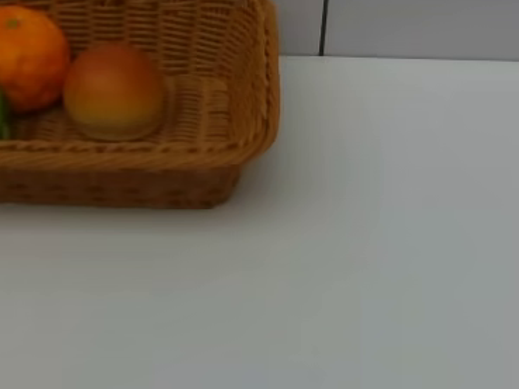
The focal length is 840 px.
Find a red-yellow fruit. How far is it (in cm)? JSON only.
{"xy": [116, 93], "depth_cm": 55.1}
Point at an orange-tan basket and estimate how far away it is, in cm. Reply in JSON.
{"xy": [208, 34], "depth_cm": 61.5}
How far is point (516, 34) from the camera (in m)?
0.64
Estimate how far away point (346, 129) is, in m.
0.61
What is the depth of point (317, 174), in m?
0.58
